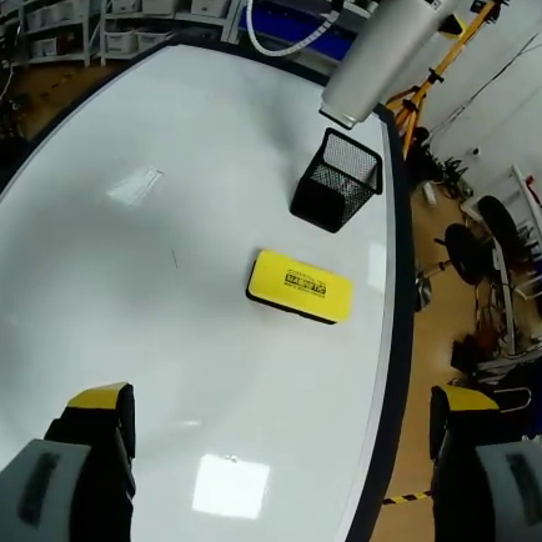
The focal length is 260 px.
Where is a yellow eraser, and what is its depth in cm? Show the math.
Position in the image: (289, 285)
Edges: (253, 272), (350, 304)
Apparent span = √((350 - 253)² + (304 - 272)²) = 102 px
Actual span ≈ 11.0 cm
Distance from the camera = focal length × actual span / apparent span = 260 × 11.0 / 102 = 28.0 cm
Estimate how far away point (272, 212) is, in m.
0.324
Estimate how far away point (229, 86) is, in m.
0.406
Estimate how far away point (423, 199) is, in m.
1.904
